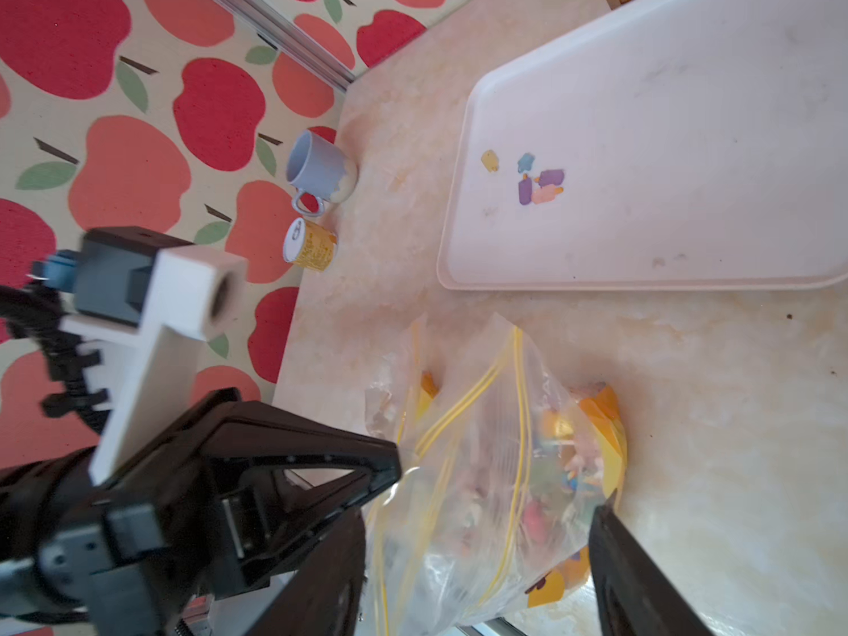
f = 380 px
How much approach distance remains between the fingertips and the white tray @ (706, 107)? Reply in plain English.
The remaining forward travel before the fingers are even with the white tray @ (706, 107) is 28.5cm.

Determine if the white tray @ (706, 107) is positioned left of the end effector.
No.

